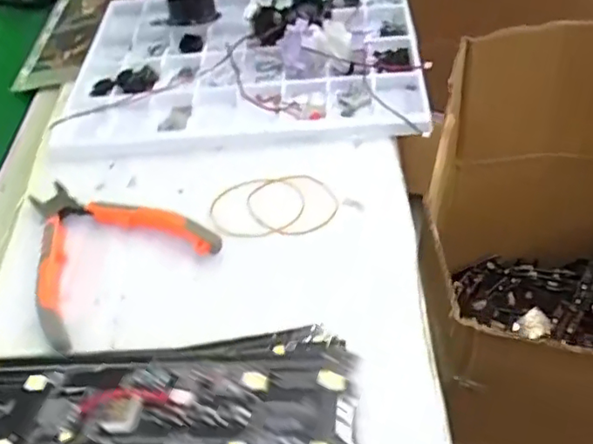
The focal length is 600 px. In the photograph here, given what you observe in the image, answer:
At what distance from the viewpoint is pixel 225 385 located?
19.0 centimetres

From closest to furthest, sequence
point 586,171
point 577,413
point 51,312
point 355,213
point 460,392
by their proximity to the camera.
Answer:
point 51,312
point 355,213
point 577,413
point 460,392
point 586,171

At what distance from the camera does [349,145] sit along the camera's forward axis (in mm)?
491

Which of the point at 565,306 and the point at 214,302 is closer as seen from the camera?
the point at 214,302

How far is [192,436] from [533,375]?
35.7 cm

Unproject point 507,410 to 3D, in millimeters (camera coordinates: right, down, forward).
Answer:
(181, 162, 514)

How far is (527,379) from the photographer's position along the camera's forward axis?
0.466 meters

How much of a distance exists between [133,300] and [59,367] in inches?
7.49

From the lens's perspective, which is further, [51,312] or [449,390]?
[449,390]

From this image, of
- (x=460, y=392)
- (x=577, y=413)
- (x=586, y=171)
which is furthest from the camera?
(x=586, y=171)

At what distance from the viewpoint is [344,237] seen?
0.422 meters

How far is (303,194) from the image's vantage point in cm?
44.9

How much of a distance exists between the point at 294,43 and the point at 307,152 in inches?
4.59

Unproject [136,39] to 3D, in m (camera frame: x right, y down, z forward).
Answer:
(-0.167, -0.191, 0.627)

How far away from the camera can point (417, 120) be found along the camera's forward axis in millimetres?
481

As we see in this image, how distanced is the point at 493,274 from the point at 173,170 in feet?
2.357

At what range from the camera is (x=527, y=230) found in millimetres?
1053

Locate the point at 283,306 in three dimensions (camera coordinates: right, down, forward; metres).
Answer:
(-0.008, 0.057, 0.400)

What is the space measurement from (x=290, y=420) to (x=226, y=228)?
10.54 inches

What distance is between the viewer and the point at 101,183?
485 millimetres

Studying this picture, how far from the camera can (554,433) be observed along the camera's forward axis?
513 millimetres

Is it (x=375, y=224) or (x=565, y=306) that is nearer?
(x=375, y=224)

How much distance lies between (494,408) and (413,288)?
0.685ft
